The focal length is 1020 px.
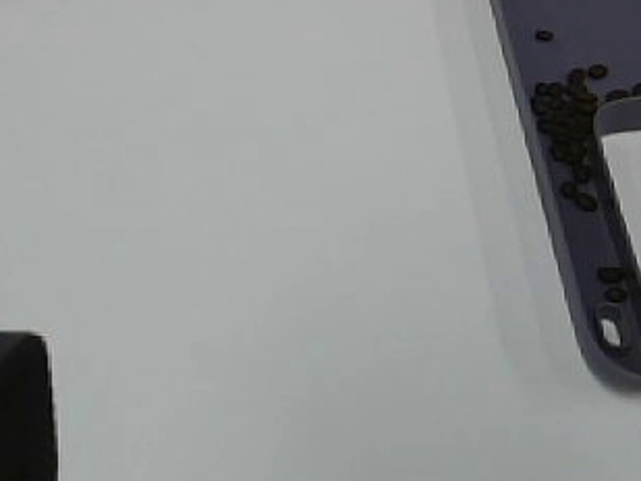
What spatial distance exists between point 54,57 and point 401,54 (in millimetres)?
175

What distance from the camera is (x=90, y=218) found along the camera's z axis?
457mm

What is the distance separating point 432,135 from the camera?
476 millimetres

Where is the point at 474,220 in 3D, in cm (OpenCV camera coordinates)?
(6.7, -0.9, 44.6)

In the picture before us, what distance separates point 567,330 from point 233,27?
0.232 meters

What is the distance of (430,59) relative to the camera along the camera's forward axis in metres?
0.503

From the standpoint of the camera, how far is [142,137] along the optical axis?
0.483 metres

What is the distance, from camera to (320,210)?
0.454 meters

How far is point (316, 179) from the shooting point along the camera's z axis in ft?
1.522

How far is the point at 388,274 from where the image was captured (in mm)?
433

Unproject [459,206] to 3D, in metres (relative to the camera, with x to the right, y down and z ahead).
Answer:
(0.062, -0.015, 0.452)

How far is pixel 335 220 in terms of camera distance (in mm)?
450

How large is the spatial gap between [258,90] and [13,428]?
1.309 feet

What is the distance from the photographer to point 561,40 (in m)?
0.507

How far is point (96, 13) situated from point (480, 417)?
29.3 cm

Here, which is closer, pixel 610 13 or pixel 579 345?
pixel 579 345

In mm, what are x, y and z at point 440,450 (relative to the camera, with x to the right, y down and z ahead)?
(44, 77, 387)

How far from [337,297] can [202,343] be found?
5.8 cm

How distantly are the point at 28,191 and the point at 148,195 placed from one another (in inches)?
2.16

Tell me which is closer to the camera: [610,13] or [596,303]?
[596,303]
